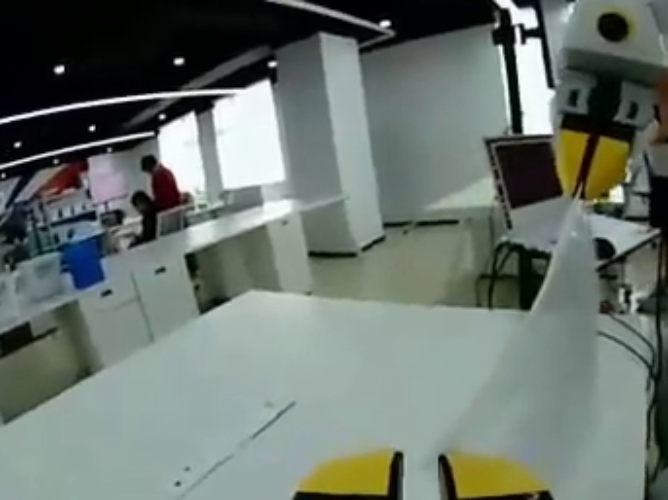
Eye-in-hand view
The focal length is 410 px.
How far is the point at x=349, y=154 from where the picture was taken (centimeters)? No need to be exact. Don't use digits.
four hundred seventy-two centimetres

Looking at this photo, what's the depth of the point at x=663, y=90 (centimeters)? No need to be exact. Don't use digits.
twenty-four centimetres

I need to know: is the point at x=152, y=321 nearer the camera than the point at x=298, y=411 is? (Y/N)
N

